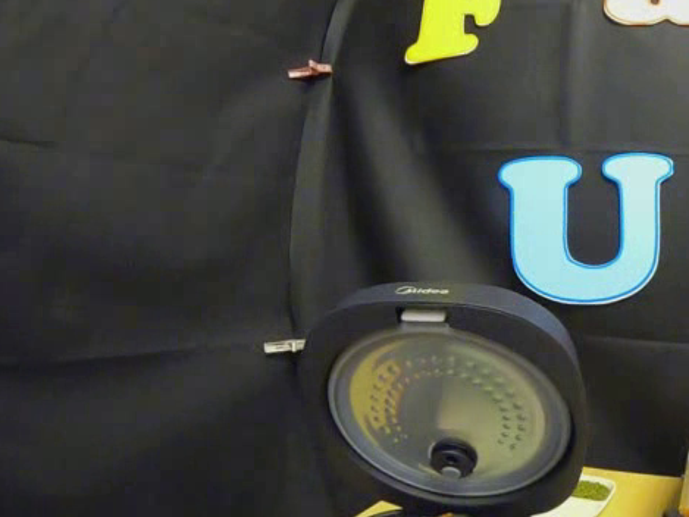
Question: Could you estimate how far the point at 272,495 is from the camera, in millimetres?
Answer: about 1012 millimetres

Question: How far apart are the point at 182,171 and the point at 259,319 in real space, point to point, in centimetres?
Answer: about 40.3 centimetres

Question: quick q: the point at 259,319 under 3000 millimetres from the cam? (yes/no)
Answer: yes

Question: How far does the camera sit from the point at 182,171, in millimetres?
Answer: about 937 millimetres

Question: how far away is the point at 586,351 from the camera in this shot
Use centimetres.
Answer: about 75.6 centimetres

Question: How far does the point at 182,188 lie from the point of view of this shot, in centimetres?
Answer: about 94.0 centimetres

